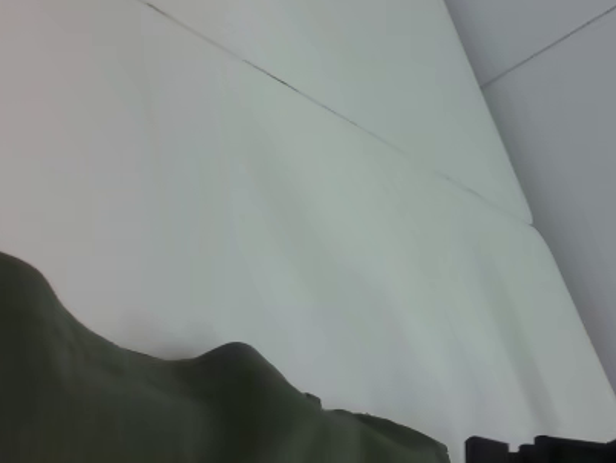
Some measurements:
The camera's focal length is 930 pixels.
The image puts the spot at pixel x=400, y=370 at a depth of 52 cm.
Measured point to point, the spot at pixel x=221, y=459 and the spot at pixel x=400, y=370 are 24 cm apart.
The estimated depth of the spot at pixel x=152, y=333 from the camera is 35 cm.
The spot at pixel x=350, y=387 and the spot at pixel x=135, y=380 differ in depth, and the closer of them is the spot at pixel x=135, y=380.
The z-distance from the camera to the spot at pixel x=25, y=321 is 25 cm.
